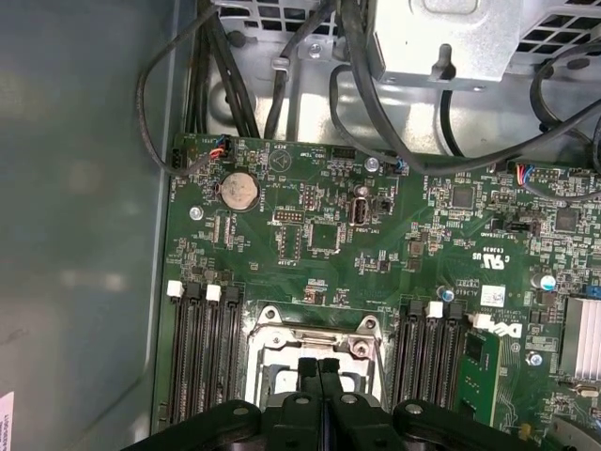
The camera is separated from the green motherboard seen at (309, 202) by 20.7 cm.
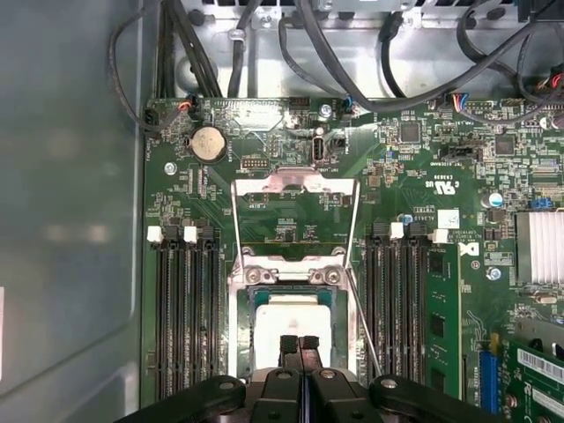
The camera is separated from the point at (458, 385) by 17.3 cm.
